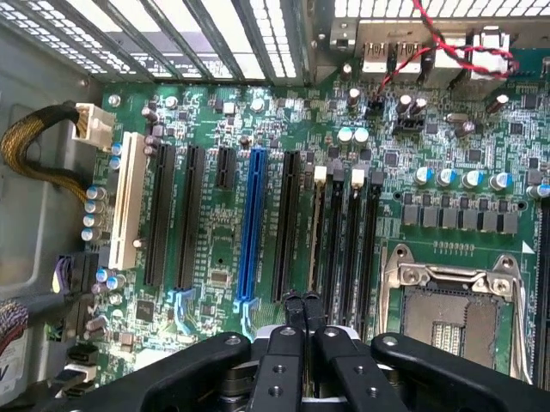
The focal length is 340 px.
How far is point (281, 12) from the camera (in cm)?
13.7
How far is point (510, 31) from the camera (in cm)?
16.5
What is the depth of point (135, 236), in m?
0.215
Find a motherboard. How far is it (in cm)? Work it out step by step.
Location: (258, 215)
Edge pixels: (88, 231), (540, 227)
Size in the image = sqrt((540 - 88)^2 + (231 - 227)^2) = 452 px
Actual size ≈ 26.8 cm
Distance from the camera = focal length * actual size / size in the image = 340 * 26.8 / 452 = 20.2 cm
